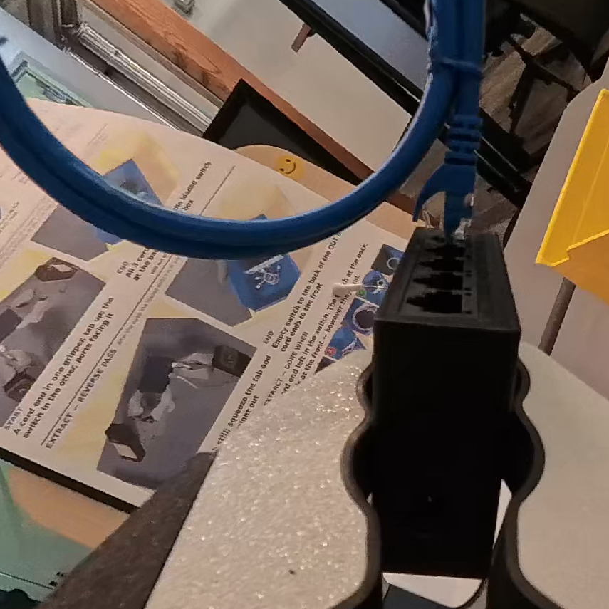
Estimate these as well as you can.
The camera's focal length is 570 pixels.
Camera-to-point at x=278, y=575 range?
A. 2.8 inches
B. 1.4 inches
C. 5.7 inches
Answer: A
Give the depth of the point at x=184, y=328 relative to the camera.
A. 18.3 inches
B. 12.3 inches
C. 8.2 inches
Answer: A
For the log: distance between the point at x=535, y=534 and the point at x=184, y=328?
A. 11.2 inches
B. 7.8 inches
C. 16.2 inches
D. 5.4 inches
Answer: C
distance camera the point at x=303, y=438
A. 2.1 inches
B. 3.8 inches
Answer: B
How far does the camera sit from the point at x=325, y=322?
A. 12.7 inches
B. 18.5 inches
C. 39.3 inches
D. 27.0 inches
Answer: B
